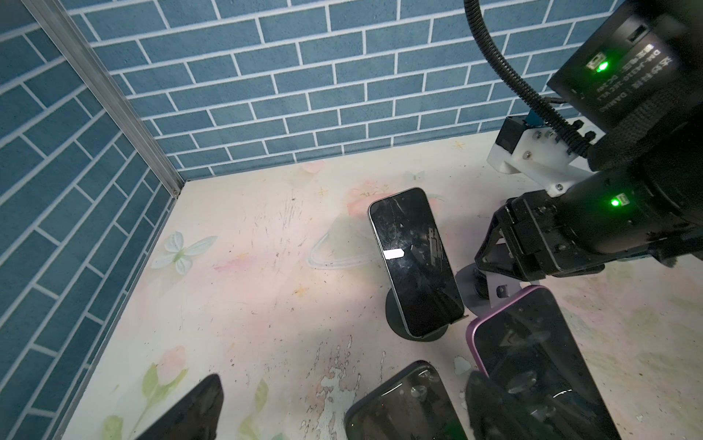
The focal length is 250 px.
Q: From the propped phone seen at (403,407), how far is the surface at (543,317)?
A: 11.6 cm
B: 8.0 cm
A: A
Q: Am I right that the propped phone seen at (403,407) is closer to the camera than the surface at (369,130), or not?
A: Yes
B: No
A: A
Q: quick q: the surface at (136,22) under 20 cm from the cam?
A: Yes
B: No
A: B
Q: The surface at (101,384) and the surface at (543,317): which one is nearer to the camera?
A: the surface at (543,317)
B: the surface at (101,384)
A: A
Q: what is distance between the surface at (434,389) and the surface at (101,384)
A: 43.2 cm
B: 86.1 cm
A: A
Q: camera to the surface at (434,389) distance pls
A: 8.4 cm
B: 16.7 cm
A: B
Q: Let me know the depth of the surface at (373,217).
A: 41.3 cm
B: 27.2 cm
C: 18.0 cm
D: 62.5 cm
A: B
